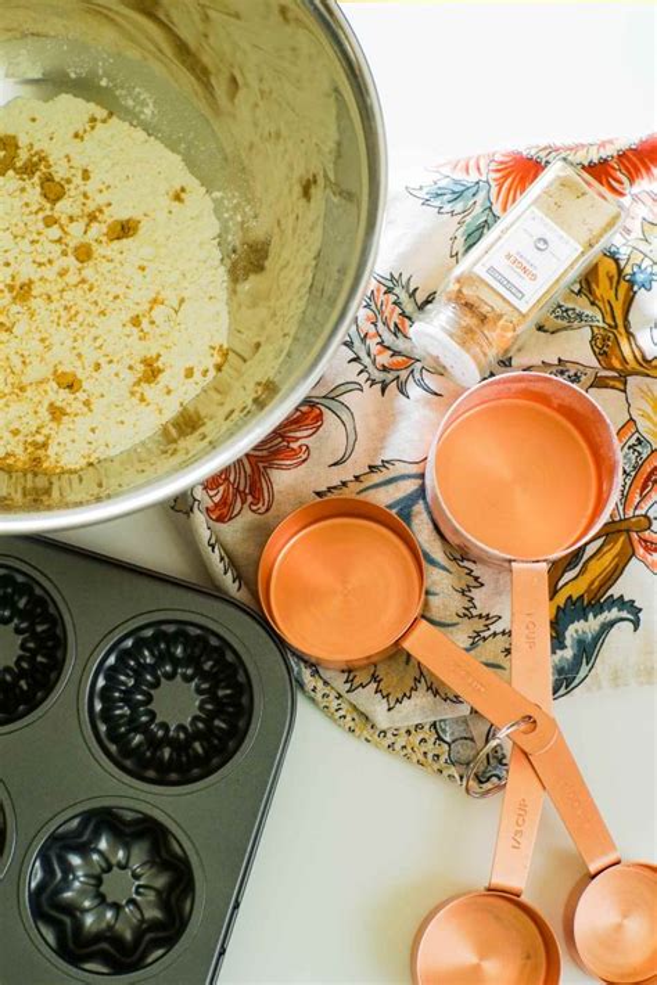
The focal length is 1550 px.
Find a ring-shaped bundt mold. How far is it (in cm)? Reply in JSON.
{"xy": [171, 703], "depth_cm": 71.9}
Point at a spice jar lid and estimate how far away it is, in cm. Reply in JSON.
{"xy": [445, 348], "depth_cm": 69.9}
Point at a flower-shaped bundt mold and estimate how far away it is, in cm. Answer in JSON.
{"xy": [111, 891], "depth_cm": 70.9}
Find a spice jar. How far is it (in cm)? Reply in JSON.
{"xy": [516, 272], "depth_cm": 69.4}
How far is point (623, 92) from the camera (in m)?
0.772
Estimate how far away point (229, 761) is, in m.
0.685
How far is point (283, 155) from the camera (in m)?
0.690
